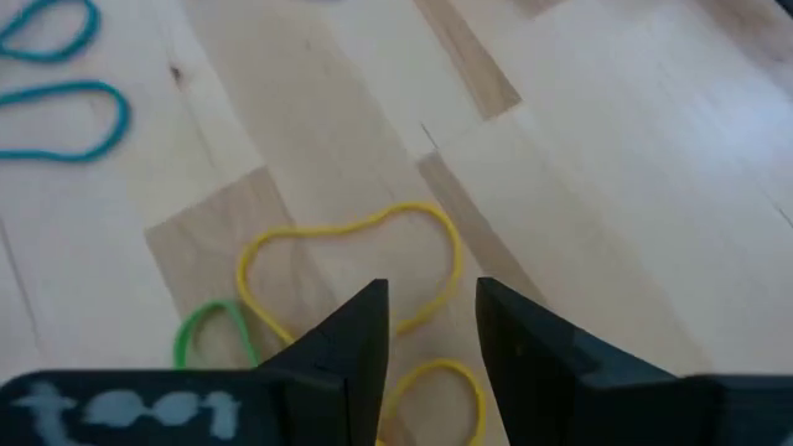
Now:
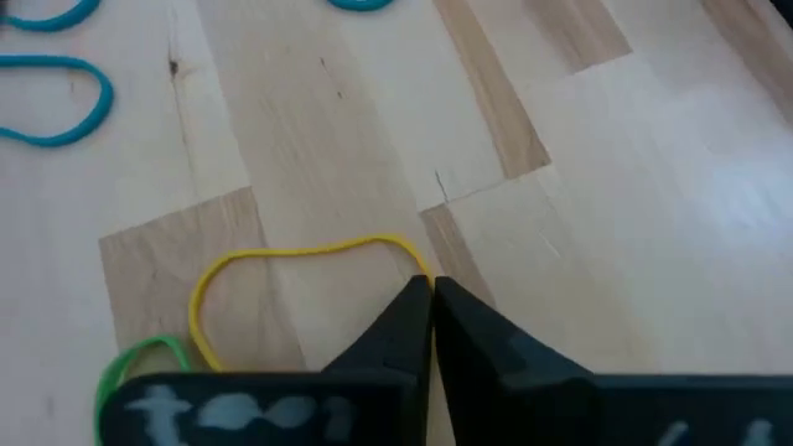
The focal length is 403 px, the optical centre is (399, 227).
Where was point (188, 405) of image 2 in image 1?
on the gripper
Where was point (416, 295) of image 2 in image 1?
on the gripper
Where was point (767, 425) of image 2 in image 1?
on the gripper
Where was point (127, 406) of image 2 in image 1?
on the gripper
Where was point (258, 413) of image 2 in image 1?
on the gripper
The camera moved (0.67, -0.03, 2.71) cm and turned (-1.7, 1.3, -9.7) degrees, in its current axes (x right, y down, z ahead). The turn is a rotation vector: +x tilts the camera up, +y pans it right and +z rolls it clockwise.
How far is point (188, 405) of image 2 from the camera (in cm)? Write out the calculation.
Match in image 1: it moves with the camera, so can't triangulate
Estimated depth ≈ 3.5 cm
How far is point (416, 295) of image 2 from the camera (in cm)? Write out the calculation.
Match in image 1: it moves with the camera, so can't triangulate
Estimated depth ≈ 9.3 cm
